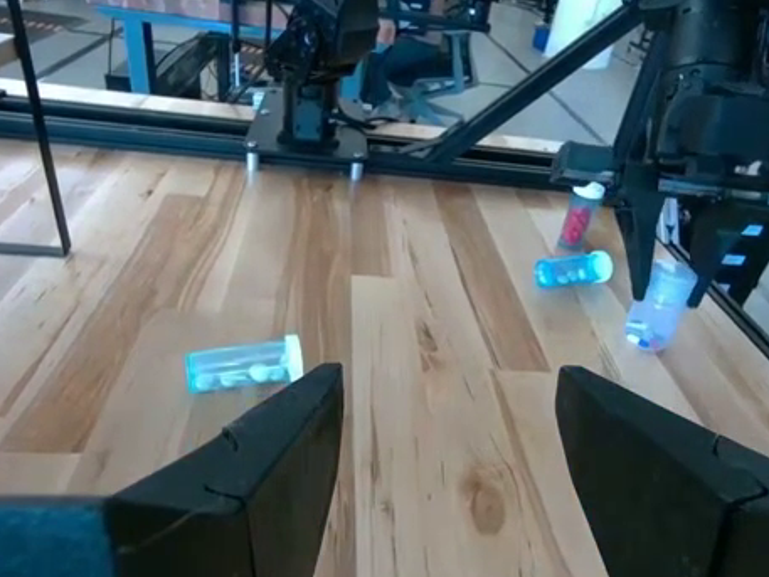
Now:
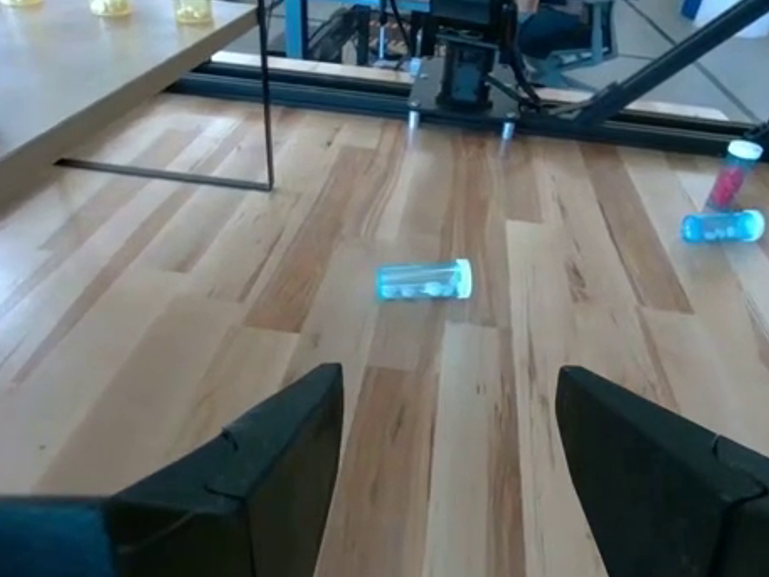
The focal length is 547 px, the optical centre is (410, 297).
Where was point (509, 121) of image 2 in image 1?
[356, 162]
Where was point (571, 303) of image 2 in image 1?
[421, 373]
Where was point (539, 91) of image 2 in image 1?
[390, 127]
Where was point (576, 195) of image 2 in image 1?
[428, 242]
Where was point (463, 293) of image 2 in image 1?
[296, 374]
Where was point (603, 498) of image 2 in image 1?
on the gripper
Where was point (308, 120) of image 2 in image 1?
[127, 164]
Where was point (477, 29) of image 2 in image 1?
[314, 64]
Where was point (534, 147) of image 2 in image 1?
[385, 188]
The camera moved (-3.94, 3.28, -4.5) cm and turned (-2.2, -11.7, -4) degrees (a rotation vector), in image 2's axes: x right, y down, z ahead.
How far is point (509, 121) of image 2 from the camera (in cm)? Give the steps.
Match in image 1: (356, 162)
Lens distortion: small
Without the rotation = (356, 162) rotated by (2.2, 11.7, 4) degrees = (478, 140)
Disparity in x = 478 − 509 = -31 px
Pixels from centre = 478 − 410 = 68 px
Depth = (focal length × move right − pixels from centre × move ahead) / disparity = (547 × (-3.94) − 68 × (-4.5)) / (-31) = (-2155.18 − (-306)) / (-31) = -1849.18 / (-31) = 59.7 cm
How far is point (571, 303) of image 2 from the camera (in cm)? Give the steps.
Match in image 1: (421, 373)
Lens distortion: small
Without the rotation = (421, 373) rotated by (2.2, 11.7, 4) degrees = (530, 358)
Disparity in y = 358 − 303 = 55 px
Pixels from centre = 358 − 297 = 61 px
Depth = (focal length × move down − pixels from centre × move ahead) / disparity = (547 × 3.28 − 61 × (-4.5)) / 55 = (1794.16 − (-274.5)) / 55 = 2068.66 / 55 = 37.6 cm
